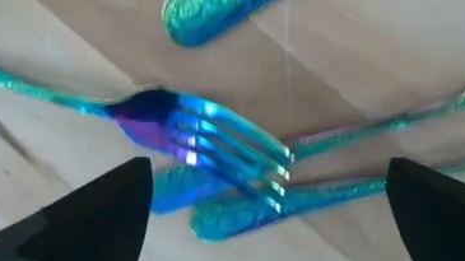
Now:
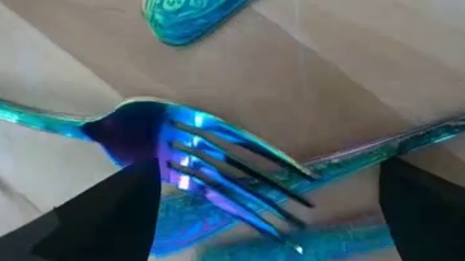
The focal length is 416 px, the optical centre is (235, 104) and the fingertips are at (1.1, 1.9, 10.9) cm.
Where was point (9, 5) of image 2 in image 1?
[41, 1]
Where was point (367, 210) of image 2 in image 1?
[333, 177]
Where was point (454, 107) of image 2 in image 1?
[397, 106]
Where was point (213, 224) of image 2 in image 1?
[208, 188]
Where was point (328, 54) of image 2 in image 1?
[307, 61]
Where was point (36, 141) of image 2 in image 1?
[58, 117]
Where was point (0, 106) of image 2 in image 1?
[27, 85]
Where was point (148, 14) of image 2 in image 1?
[165, 20]
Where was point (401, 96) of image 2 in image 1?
[359, 96]
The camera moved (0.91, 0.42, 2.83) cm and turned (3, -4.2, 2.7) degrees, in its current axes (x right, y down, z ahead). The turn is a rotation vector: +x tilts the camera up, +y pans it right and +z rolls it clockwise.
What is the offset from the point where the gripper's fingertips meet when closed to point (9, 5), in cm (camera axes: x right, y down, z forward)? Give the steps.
Same point in image 1: (41, 1)
Lens distortion: small
Without the rotation = (41, 1) rotated by (-3, 4.2, -2.7) degrees = (75, 35)
Parallax in x = 75 - 9 = 66 px
Pixels from centre = 75 - 235 = -160 px
Depth = (focal length * move right - pixels from centre * move ahead) / parallax = (416 * 0.91 - (-160) * 2.83) / 66 = (378.56 - (-452.8)) / 66 = 831.36 / 66 = 12.6 cm
Right of the camera = (x - centre x) * depth / focal length = (9 - 235) * 12.6 / 416 = -6.8 cm
Down from the camera = (y - centre y) * depth / focal length = (5 - 104) * 12.6 / 416 = -3.0 cm
Offset = (right, down, depth) - fingertips = (-6.8, -3.0, 12.6) - (1.1, 1.9, 10.9) = (-7.9, -4.9, 1.7) cm
Between the fingers? no
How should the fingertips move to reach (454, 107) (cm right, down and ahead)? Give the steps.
Same point in image 1: (397, 106)
Lens distortion: small
Without the rotation = (397, 106) rotated by (-3, 4.2, -2.7) degrees = (434, 120)
Parallax in x = 434 - 454 = -20 px
Pixels from centre = 434 - 235 = 199 px
Depth = (focal length * move right - pixels from centre * move ahead) / parallax = (416 * 0.91 - 199 * 2.83) / (-20) = (378.56 - 563.17) / (-20) = -184.61 / (-20) = 9.2 cm
Right of the camera = (x - centre x) * depth / focal length = (454 - 235) * 9.2 / 416 = 4.8 cm
Down from the camera = (y - centre y) * depth / focal length = (107 - 104) * 9.2 / 416 = 0.1 cm
Offset = (right, down, depth) - fingertips = (4.8, 0.1, 9.2) - (1.1, 1.9, 10.9) = (3.7, -1.8, -1.7) cm
Between the fingers? no
